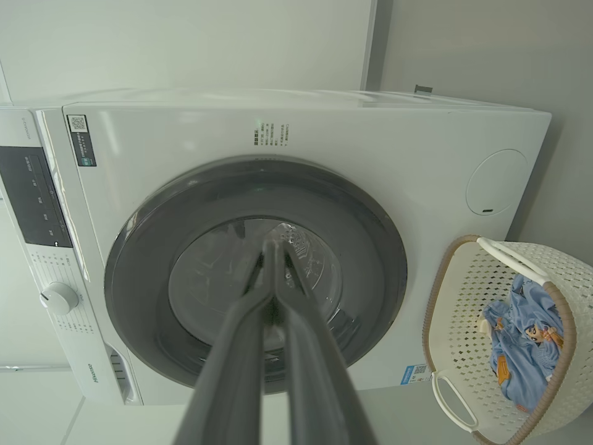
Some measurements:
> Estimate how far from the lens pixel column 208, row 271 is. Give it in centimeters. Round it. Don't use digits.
fifty centimetres
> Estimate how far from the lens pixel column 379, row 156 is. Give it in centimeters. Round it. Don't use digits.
forty-six centimetres
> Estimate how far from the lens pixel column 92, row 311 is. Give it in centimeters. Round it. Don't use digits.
forty-five centimetres
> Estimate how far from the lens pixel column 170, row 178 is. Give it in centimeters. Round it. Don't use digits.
forty-one centimetres
